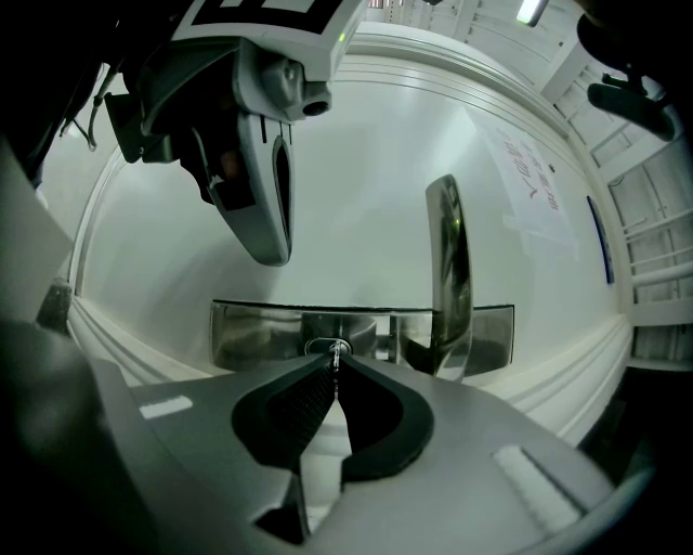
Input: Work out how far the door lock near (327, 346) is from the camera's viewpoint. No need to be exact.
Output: approx. 13 centimetres
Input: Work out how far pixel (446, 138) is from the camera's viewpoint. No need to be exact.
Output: approx. 18 centimetres
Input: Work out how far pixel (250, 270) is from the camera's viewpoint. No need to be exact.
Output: approx. 15 centimetres
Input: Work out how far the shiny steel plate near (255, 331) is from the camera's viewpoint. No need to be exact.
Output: approx. 14 centimetres
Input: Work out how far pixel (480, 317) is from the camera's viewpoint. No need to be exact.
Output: approx. 13 centimetres
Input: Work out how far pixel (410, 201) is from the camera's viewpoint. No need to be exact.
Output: approx. 16 centimetres
